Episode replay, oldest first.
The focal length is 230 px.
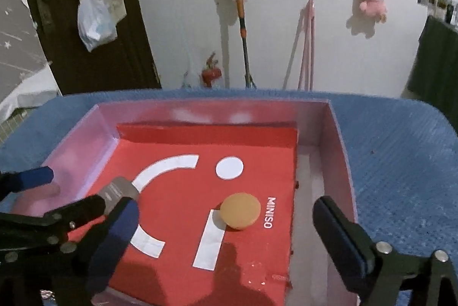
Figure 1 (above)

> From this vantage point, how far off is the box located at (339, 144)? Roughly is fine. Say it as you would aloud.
Nineteen centimetres
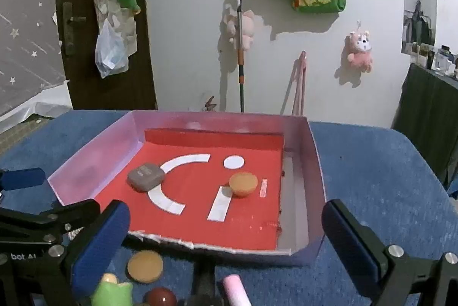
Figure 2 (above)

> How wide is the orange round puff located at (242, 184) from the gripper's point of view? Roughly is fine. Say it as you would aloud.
Four centimetres
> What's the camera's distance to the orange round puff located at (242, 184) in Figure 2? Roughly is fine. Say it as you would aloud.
Thirty centimetres
